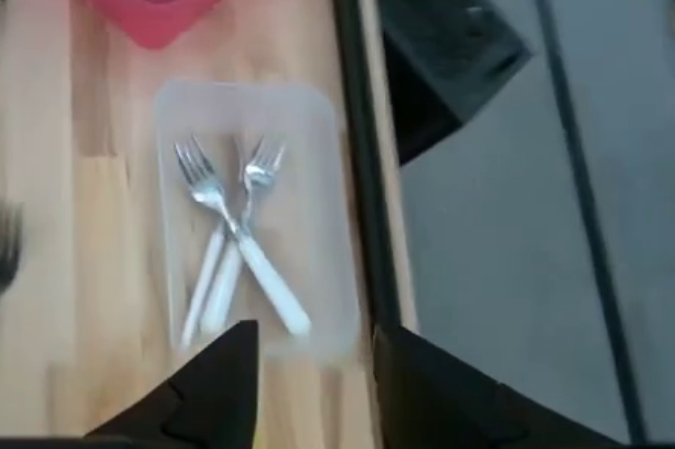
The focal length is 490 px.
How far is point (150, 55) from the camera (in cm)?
38.7
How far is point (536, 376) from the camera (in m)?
1.465
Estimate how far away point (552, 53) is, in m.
1.736
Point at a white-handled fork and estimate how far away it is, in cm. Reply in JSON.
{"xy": [200, 178], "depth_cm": 38.1}
